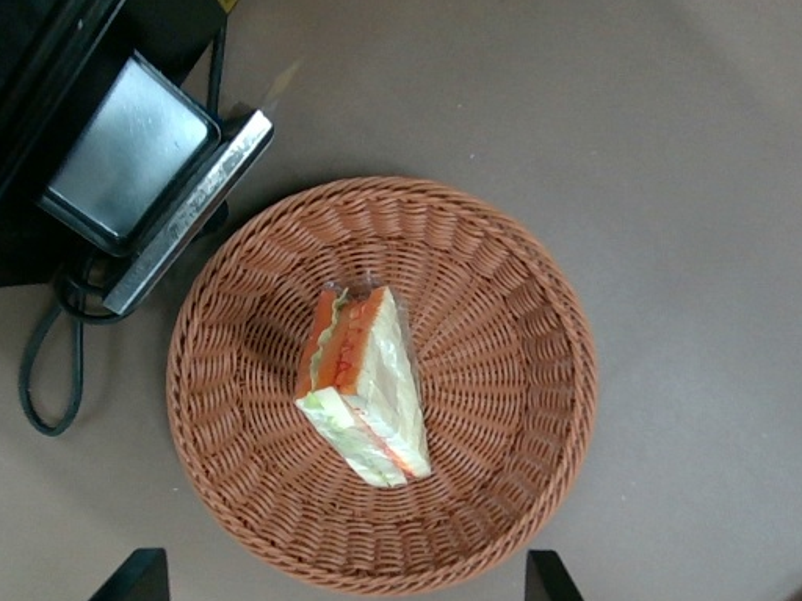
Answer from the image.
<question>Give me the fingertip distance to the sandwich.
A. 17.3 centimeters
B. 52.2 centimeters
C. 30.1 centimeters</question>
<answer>A</answer>
